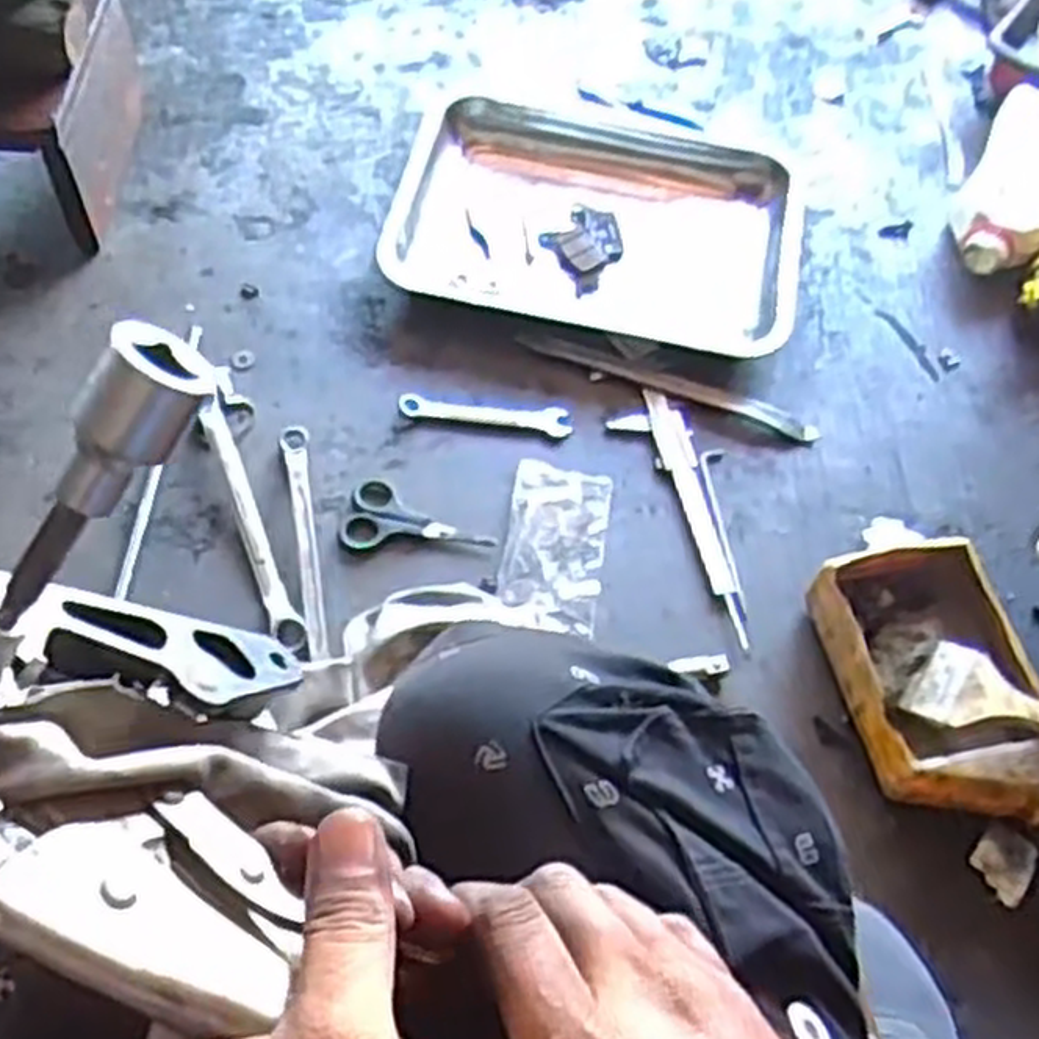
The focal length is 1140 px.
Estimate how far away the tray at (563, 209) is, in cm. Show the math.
Opposite edges: (398, 182), (801, 262)
True span: about 37.3 cm
Span in the image = sqrt((801 - 398)^2 + (262 - 182)^2) = 411 px
Depth = focal length * true span / span in the image = 1140 * 37.3 / 411 = 103.5 cm
